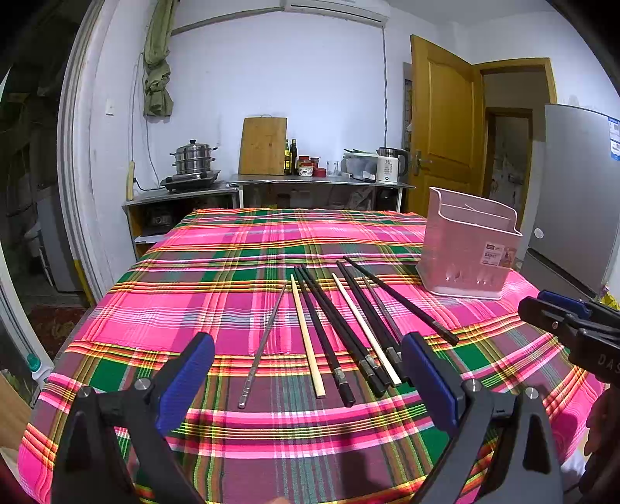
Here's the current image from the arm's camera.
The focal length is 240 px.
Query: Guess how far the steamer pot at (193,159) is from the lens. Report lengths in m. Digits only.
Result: 1.217
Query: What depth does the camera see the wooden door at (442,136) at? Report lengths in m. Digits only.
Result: 1.366
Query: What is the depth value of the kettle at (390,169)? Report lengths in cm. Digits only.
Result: 133.5
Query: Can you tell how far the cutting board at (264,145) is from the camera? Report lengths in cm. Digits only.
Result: 150.7
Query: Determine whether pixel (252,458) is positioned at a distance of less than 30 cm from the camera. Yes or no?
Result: yes
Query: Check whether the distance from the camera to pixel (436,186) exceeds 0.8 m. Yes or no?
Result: yes
